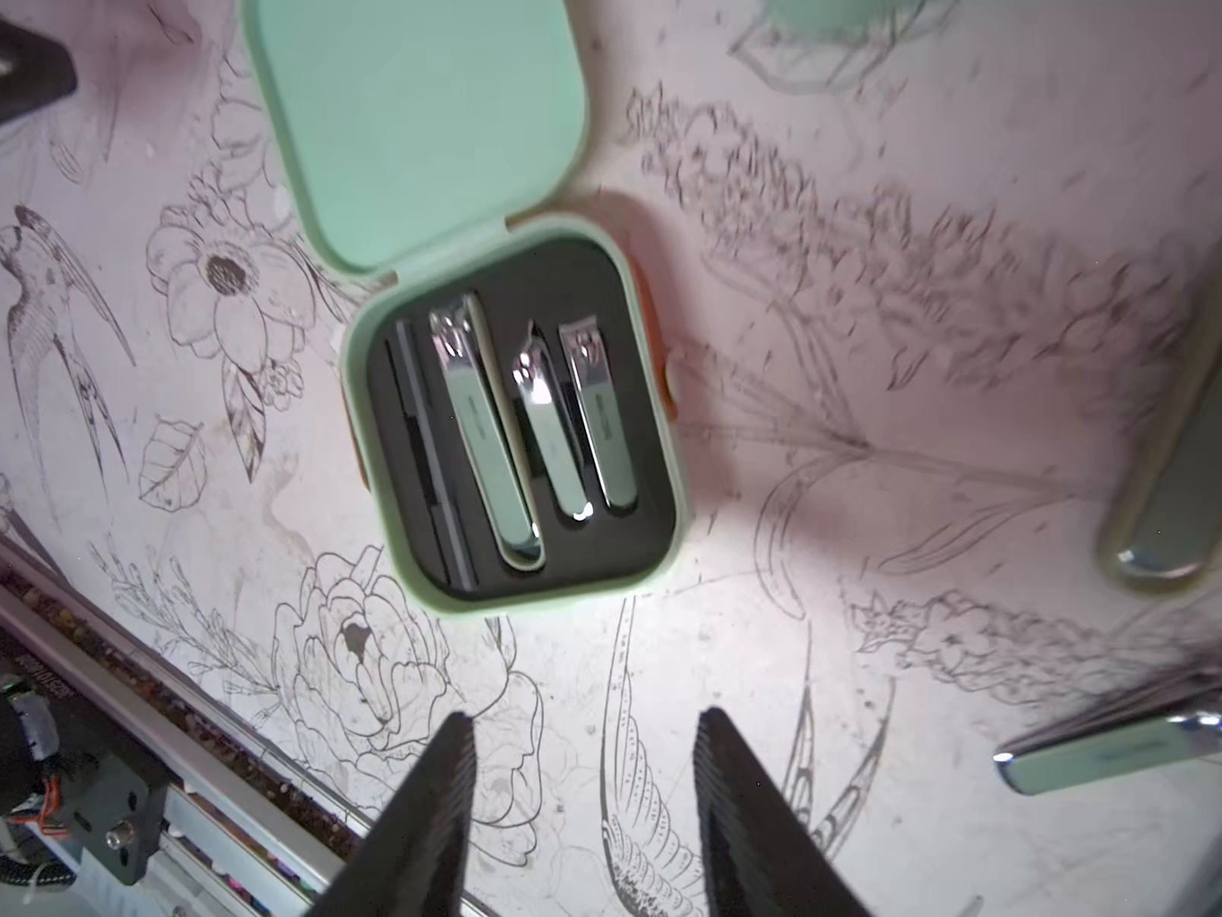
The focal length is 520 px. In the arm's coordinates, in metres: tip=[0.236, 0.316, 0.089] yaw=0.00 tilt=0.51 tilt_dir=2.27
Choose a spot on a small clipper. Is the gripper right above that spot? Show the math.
Small clipper: pixel (584, 348)
Where the gripper would land: (670, 595)
Gap right in the image ≈ -0.024 m
Gap up in the image ≈ 0.073 m
Image right, in the arm's axes = (cos(yaw), sin(yaw)) = (cos(0.00), sin(0.00)) = (1.000, 0.000)
Image up, in the arm's axes = (-sin(yaw), cos(yaw)) = (0.000, 1.000)
Move = gap right × image right + gap up × image up = -0.024 × (1.000, 0.000) + 0.073 × (0.000, 1.000) = (-0.024, 0.073) m
Target = tip + move = (0.236, 0.316) + (-0.024, 0.073) = (0.212, 0.389) m
Distance to move = √((-0.024)² + 0.073²) = 0.077 m
Lined up (within 0.02 m)? 0.077 ≥ 0.02, so no
